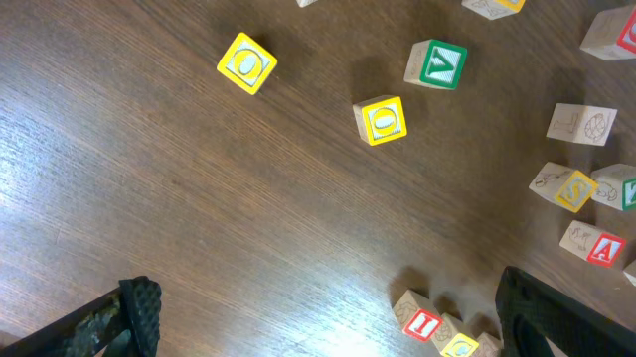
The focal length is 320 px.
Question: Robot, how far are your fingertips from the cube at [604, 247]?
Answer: The cube at [604, 247] is 34.0cm away.

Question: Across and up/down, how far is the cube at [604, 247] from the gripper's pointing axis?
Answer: Move the gripper 26.9cm right and 11.8cm down.

